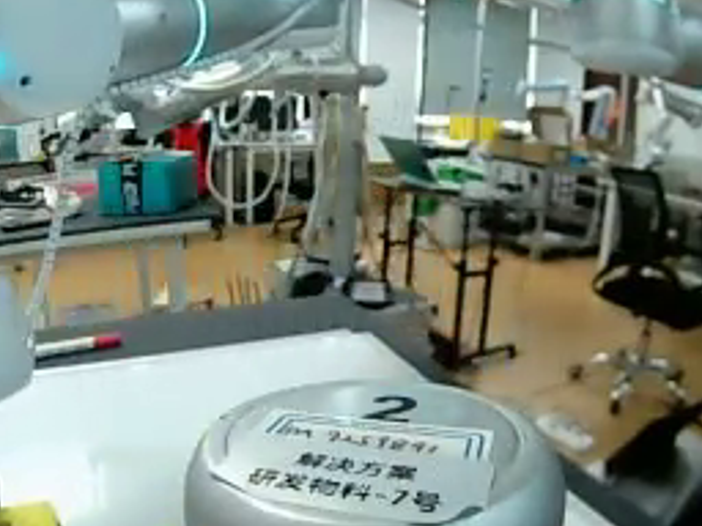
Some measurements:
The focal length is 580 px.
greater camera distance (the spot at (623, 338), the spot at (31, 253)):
The spot at (623, 338).
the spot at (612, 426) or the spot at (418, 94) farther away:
The spot at (418, 94).
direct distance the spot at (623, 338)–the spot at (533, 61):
10.5 ft.
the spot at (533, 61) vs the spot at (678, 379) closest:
The spot at (678, 379).
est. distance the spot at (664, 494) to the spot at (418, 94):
14.1 ft.
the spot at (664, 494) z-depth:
3.4 ft.
